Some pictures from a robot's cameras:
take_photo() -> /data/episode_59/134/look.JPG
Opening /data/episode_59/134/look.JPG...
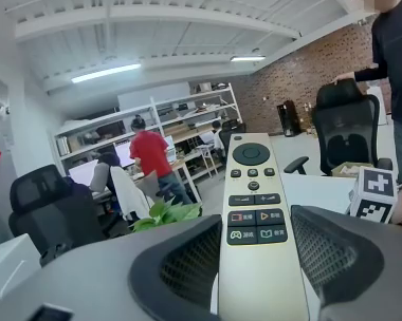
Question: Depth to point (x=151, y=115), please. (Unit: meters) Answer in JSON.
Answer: {"answer_m": 3.41}

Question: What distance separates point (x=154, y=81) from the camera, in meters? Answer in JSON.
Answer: {"answer_m": 3.55}

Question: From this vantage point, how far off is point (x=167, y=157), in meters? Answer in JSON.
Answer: {"answer_m": 2.70}

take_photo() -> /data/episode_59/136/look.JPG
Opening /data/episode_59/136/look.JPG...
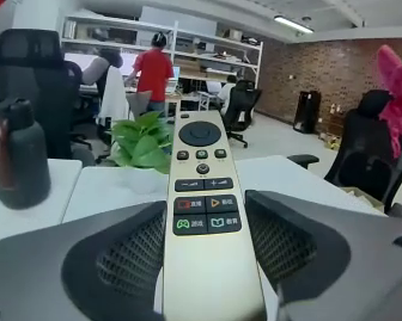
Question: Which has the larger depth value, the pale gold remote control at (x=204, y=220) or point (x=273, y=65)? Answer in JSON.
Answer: {"answer": "point (x=273, y=65)"}

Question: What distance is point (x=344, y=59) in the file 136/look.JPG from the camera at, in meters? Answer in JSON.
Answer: {"answer_m": 3.09}

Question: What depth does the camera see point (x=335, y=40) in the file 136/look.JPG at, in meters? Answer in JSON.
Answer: {"answer_m": 3.07}

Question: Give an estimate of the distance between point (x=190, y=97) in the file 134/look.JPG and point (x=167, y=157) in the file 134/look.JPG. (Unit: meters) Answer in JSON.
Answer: {"answer_m": 1.50}

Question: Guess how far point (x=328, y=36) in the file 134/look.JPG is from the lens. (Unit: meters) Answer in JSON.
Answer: {"answer_m": 2.27}

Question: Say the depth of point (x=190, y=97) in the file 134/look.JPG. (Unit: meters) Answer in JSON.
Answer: {"answer_m": 3.40}

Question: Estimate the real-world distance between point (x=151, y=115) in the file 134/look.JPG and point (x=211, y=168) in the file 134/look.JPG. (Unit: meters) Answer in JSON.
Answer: {"answer_m": 1.69}

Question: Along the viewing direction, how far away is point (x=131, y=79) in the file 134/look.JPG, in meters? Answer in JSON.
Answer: {"answer_m": 3.35}

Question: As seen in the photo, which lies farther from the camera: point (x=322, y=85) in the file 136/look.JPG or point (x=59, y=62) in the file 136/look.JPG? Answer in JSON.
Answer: {"answer": "point (x=322, y=85) in the file 136/look.JPG"}

